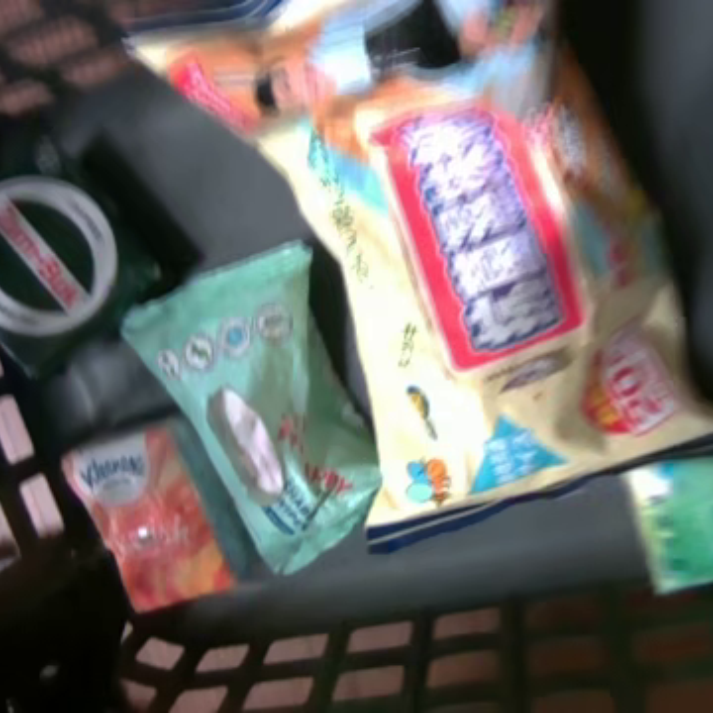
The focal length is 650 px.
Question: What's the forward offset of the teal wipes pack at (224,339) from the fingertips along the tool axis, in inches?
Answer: 5.4 in

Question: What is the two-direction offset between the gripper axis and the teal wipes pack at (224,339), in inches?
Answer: 2.8 in to the left, 0.9 in down

